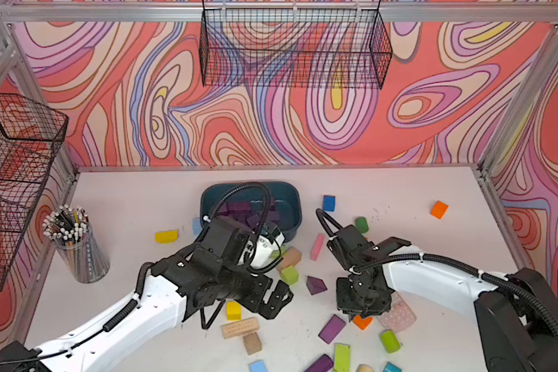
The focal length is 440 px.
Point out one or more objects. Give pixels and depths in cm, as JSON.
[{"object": "purple brick", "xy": [335, 325], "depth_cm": 92.6}, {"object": "purple long brick", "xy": [323, 363], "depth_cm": 86.1}, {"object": "natural wood long block", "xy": [249, 325], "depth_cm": 92.1}, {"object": "pen holder cup", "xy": [69, 230], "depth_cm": 86.7}, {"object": "natural wood small block", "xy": [253, 343], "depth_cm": 88.4}, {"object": "green cylinder near calculator", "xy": [388, 338], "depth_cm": 89.2}]
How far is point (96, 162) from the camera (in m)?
1.253
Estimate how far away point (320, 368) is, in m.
0.853
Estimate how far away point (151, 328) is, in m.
0.531
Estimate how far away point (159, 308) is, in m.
0.536
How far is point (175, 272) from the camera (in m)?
0.597
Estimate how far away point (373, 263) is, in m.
0.678
